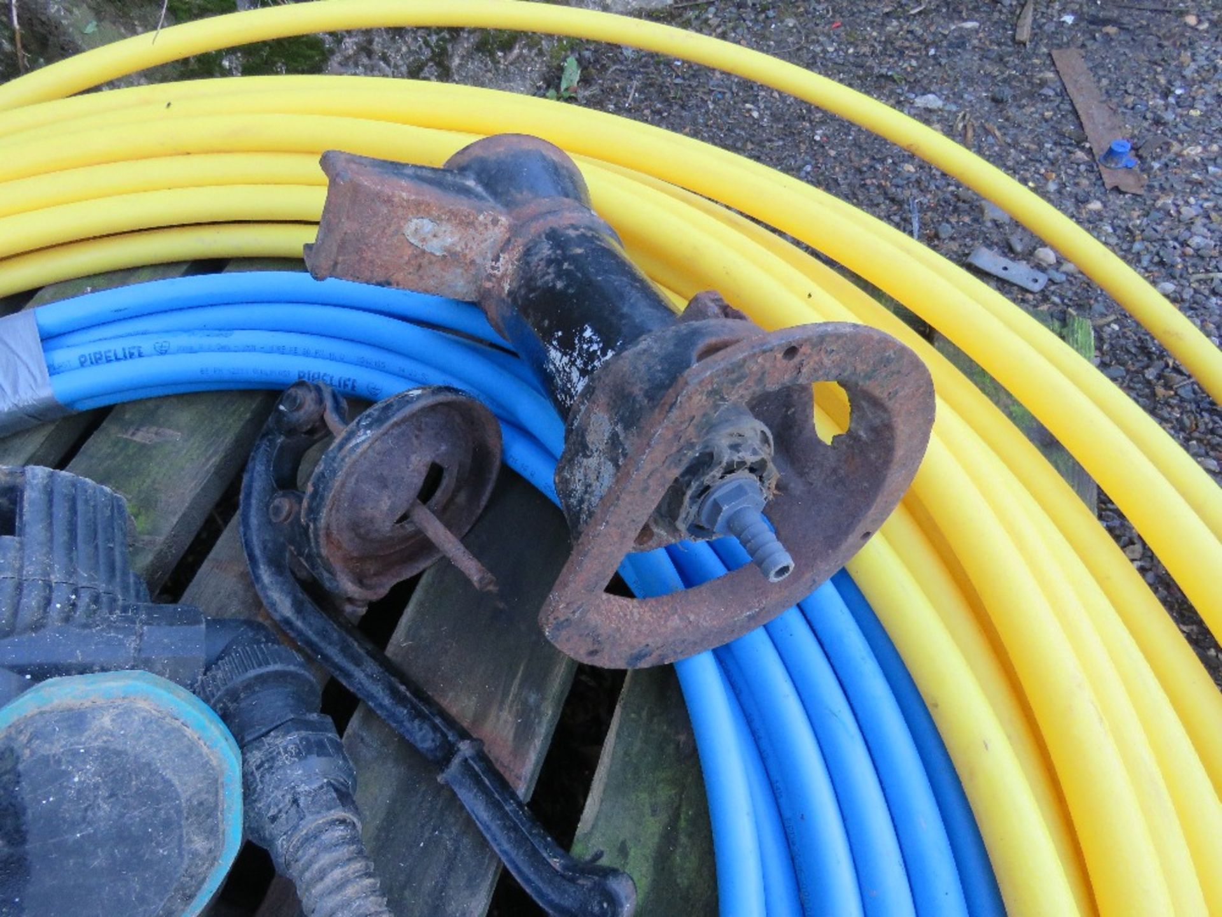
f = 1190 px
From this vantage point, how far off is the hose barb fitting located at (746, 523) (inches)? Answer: 16.8
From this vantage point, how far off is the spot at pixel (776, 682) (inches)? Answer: 20.6
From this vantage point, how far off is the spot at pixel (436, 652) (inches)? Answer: 22.6
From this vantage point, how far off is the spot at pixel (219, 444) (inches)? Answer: 24.9
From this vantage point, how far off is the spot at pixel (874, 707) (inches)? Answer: 20.4
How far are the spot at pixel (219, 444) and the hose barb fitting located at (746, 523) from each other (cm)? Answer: 32.9
